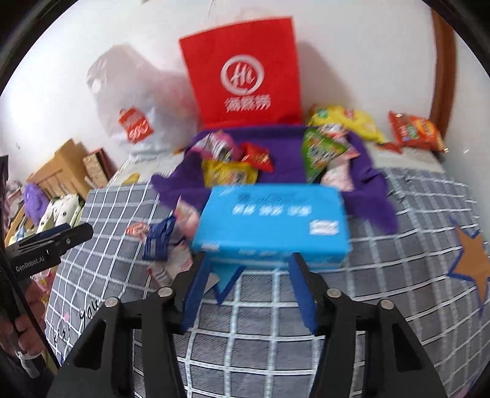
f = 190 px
1. If the camera had to dodge the purple cloth seen at (x=368, y=202), which way should it dodge, right or left?
left
2. Is the purple cloth seen at (x=368, y=202) neither left of the centre nor in the exact middle of the photo?
yes
